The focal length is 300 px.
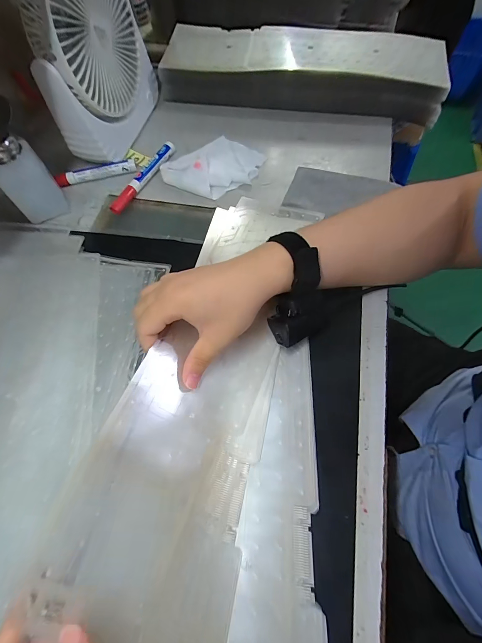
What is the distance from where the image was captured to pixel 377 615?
22.7 cm

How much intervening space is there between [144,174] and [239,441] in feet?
1.242

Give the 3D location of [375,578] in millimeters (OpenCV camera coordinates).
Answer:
(104, 198, 236)

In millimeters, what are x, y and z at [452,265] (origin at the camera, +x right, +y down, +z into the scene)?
(233, -63, 334)

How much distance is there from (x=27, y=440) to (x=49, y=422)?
0.075 ft

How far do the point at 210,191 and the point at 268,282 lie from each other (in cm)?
22.7

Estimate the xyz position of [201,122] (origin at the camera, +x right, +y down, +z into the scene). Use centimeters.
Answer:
(-6.6, -33.5, 50.4)

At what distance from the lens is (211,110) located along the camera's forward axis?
0.512 m

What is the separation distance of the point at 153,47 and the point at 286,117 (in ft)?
1.219

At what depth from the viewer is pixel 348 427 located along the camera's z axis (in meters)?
0.282

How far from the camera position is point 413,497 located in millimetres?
386

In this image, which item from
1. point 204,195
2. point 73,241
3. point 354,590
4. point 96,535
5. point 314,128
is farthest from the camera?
point 314,128

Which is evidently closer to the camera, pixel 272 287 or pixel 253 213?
pixel 272 287

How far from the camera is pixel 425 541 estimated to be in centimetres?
37.2

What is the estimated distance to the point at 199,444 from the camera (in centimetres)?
26.7

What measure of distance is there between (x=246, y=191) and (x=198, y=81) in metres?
0.227

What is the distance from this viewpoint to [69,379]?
307mm

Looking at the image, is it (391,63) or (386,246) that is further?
(391,63)

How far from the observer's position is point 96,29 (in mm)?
362

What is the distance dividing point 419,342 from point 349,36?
0.533m

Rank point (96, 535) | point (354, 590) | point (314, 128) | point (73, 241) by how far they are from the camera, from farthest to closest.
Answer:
point (314, 128)
point (73, 241)
point (354, 590)
point (96, 535)

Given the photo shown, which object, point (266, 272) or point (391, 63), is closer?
point (266, 272)

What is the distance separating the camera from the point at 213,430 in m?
0.275
